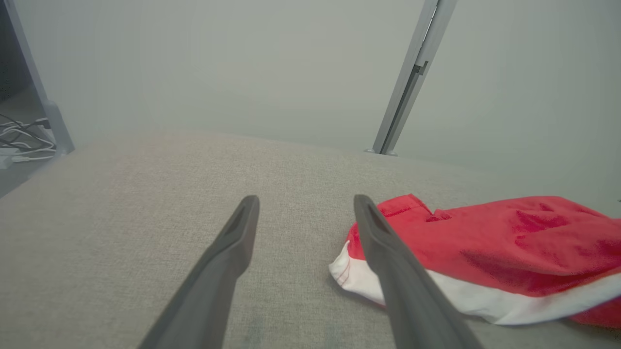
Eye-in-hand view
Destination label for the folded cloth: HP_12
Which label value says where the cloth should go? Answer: HP_12
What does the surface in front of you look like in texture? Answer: Finely speckled
For this image, determine the depth of the spot at <437, 23>. Answer: 54.0 cm
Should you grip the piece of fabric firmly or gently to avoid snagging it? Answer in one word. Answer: Gently
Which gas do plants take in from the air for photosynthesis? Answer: Carbon dioxide
Tell me if the spot at pixel <485, 252> is nearer to the camera than 36 cm. (Y/N) Answer: Y
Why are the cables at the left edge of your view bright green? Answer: They aren't green; the cables at the left look white or grey.
